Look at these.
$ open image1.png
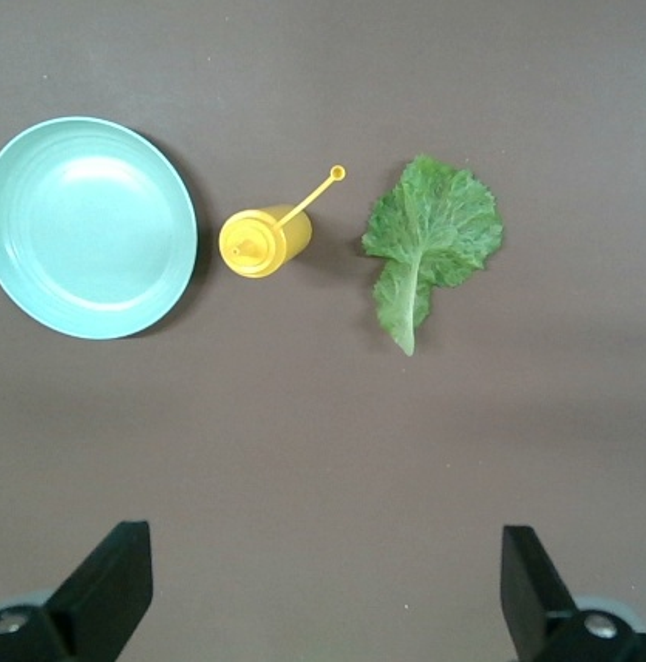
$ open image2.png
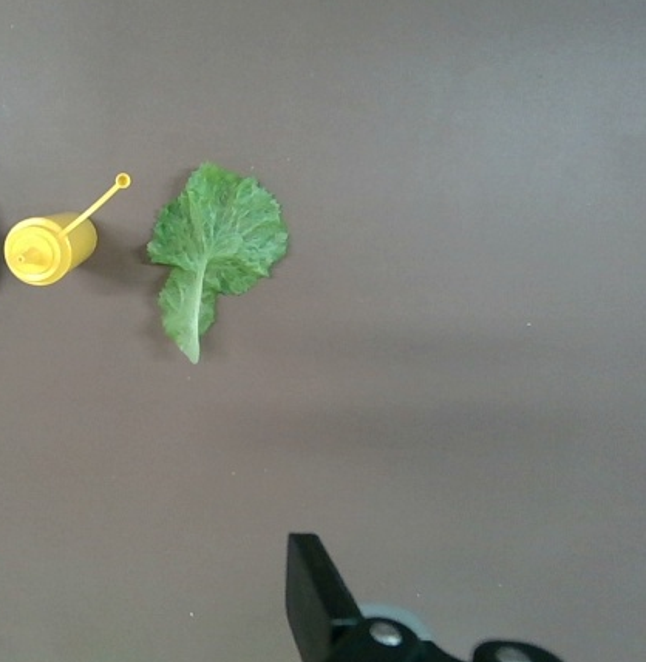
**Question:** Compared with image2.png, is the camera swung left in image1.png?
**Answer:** yes

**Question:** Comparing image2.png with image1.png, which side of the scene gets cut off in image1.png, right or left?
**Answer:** right

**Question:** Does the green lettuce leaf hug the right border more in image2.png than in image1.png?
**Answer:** no

